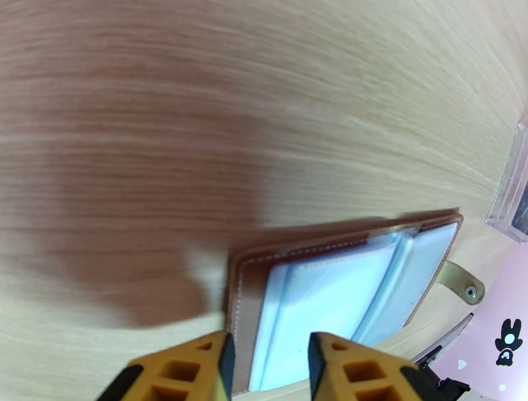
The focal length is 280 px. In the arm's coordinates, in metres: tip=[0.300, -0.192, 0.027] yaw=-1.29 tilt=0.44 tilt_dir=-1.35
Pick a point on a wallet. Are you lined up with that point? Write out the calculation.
Wallet: at (354, 284)
Going straight down, the gripper lands at: (257, 316)
Offset right in the picture ≈ 0.045 m
Offset up in the picture ≈ 0.001 m
Picture right, in the arm's axes = (cos(yaw), sin(yaw)) = (cos(-1.29), sin(-1.29)) = (0.277, -0.961)
Picture up, in the arm's axes = (-sin(yaw), cos(yaw)) = (0.961, 0.277)
Move = offset right * picture right + offset up * picture up = 0.045 * (0.277, -0.961) + 0.001 * (0.961, 0.277) = (0.013, -0.043) m
Goal = tip + move = (0.300, -0.192) + (0.013, -0.043) = (0.313, -0.235) m
Length of the move = sqrt(0.013^2 + (-0.043)^2) = 0.045 m
Lined up (within 0.02 m)? 0.045 >= 0.02, so no
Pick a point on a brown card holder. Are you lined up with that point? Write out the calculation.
Brown card holder: at (250, 266)
Going straight down, the gripper lands at: (257, 316)
Offset right in the picture ≈ -0.002 m
Offset up in the picture ≈ 0.026 m
Picture right, in the arm's axes = (cos(yaw), sin(yaw)) = (cos(-1.29), sin(-1.29)) = (0.277, -0.961)
Picture up, in the arm's axes = (-sin(yaw), cos(yaw)) = (0.961, 0.277)
Move = offset right * picture right + offset up * picture up = -0.002 * (0.277, -0.961) + 0.026 * (0.961, 0.277) = (0.024, 0.009) m
Goal = tip + move = (0.300, -0.192) + (0.024, 0.009) = (0.324, -0.183) m
Length of the move = sqrt(0.024^2 + 0.009^2) = 0.026 m
Lined up (within 0.02 m)? 0.026 >= 0.02, so no
